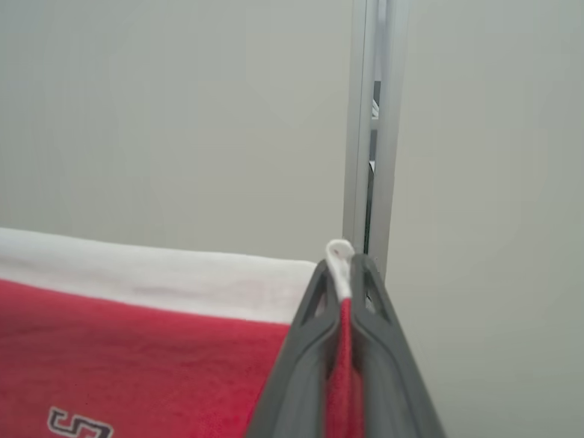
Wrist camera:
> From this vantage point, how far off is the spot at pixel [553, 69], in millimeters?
I'd say 459 millimetres.
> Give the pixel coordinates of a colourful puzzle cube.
There isn't a colourful puzzle cube in this view.
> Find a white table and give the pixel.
I can't answer that: there isn't a white table in the photo.
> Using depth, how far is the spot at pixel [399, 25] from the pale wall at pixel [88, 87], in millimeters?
543 millimetres
